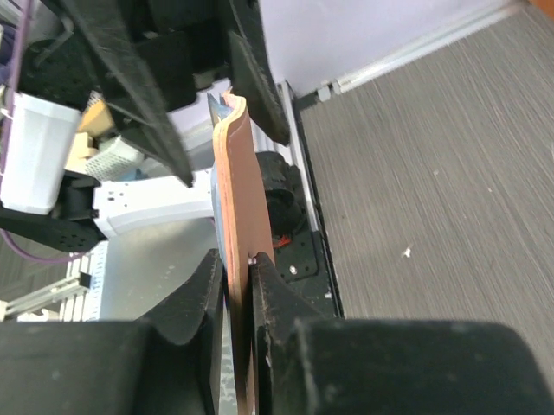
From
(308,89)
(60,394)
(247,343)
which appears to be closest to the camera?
(60,394)

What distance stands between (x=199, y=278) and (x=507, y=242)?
45.5 centimetres

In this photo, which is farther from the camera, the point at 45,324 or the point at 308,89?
the point at 308,89

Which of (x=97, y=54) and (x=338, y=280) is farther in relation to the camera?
(x=338, y=280)

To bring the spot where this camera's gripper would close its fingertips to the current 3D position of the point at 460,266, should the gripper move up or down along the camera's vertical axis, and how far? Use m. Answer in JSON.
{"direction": "down", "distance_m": 0.051}

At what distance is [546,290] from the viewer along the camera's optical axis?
0.422 meters

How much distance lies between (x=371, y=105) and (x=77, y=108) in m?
0.463

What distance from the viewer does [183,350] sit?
50 mm

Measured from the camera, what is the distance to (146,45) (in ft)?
0.680

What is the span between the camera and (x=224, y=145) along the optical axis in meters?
0.126

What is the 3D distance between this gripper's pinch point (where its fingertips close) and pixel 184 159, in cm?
6.9

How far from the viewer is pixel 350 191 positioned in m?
0.580

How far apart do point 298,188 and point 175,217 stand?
0.212 meters

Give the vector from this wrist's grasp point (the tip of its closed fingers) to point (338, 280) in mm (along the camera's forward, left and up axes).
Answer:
(378, -99, -81)

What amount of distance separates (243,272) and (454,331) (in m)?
0.089

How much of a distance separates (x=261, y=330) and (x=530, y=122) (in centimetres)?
56.0

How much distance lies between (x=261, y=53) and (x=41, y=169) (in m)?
0.292

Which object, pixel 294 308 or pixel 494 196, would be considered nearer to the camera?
pixel 294 308

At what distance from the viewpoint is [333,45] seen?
70.1 cm

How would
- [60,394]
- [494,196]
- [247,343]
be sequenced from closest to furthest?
[60,394] → [247,343] → [494,196]

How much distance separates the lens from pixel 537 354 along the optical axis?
0.400 m

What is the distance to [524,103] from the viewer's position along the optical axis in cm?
52.3

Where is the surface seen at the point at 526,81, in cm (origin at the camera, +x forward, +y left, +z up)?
(53.5, -33.5, 17.0)

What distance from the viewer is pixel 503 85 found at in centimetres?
54.7

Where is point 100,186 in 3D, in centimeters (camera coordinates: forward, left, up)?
(47.1, 23.1, 2.8)

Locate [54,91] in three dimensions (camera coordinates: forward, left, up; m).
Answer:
(0.298, 0.187, 0.098)

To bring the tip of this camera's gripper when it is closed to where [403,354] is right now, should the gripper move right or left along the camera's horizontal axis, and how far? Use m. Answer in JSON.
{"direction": "right", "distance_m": 0.027}
